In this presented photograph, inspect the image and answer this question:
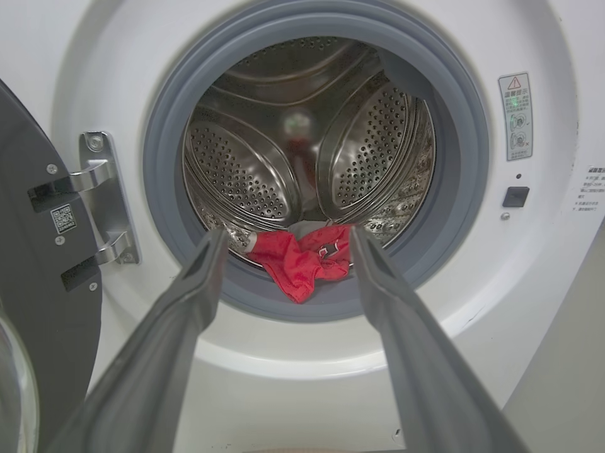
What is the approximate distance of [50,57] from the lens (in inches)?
9.09

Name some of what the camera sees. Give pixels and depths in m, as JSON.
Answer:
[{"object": "perforated steel drum", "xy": [271, 170], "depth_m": 0.703}]

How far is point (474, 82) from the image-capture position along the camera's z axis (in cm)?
27.5

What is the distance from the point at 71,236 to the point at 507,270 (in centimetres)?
45.1

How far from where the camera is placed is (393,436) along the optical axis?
19.96 inches

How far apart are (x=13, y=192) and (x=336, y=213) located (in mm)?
635

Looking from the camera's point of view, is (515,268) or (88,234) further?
(515,268)

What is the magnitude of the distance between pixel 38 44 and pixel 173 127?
0.381 ft

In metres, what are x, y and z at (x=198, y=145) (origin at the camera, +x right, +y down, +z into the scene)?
(-0.230, -0.179, 0.677)

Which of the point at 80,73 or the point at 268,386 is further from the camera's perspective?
the point at 268,386

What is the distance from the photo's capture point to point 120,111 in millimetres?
270

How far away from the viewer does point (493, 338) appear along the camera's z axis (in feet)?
1.326

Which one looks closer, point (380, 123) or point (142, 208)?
point (142, 208)

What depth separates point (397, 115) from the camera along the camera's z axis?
674 mm

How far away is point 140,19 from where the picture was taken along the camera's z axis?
0.237m

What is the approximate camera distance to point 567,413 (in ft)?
2.010

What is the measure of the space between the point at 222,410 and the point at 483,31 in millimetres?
547

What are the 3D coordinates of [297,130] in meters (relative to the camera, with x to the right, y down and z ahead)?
(-0.012, -0.207, 0.666)
